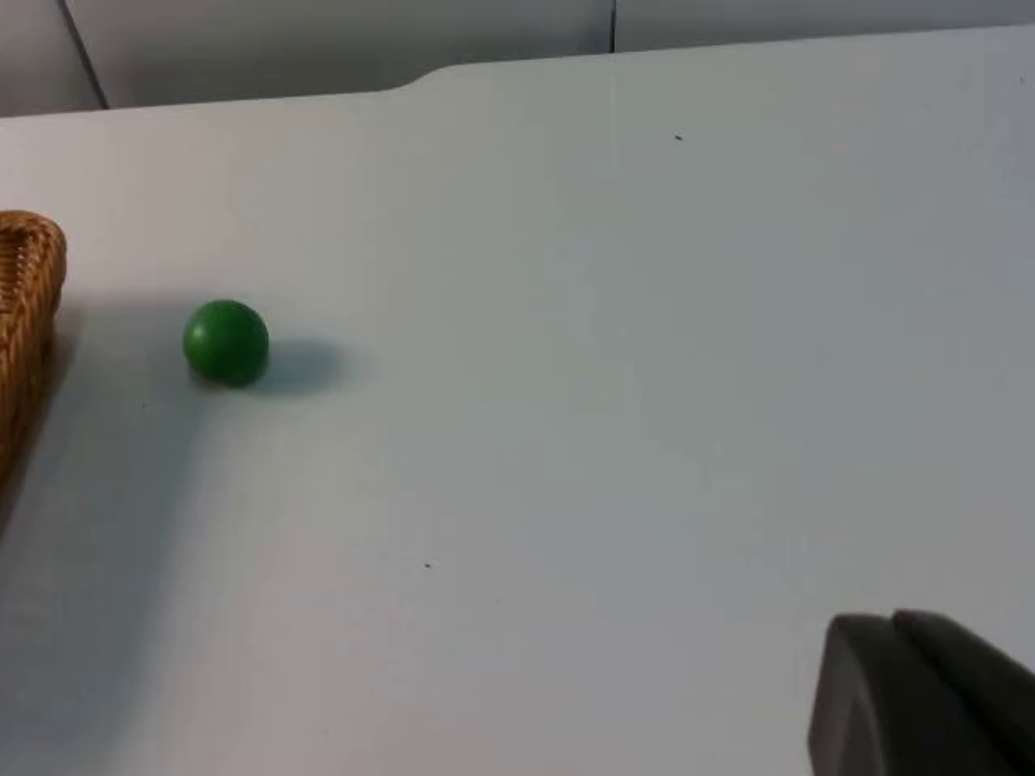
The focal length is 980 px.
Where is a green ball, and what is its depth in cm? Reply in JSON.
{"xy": [223, 335], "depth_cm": 50.3}
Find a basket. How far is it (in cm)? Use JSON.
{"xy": [29, 238], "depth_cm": 52.7}
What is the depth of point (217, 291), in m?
0.580
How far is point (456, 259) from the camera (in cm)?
58.8
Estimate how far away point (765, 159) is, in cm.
63.8
